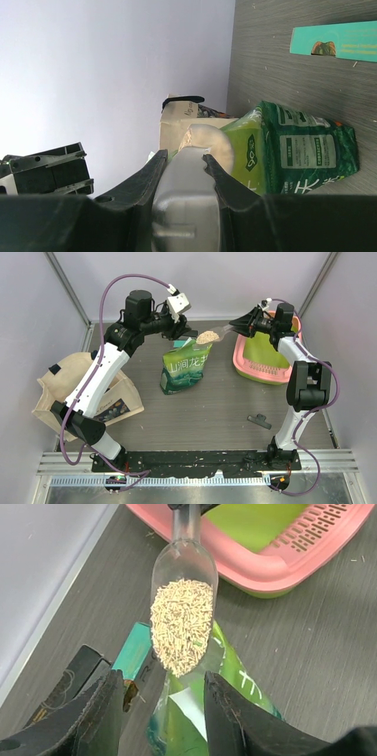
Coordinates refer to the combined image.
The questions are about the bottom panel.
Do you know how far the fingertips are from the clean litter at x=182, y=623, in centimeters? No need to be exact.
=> Around 16 centimeters
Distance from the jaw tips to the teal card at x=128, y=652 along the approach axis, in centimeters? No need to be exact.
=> Around 23 centimeters
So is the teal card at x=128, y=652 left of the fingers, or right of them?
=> Left
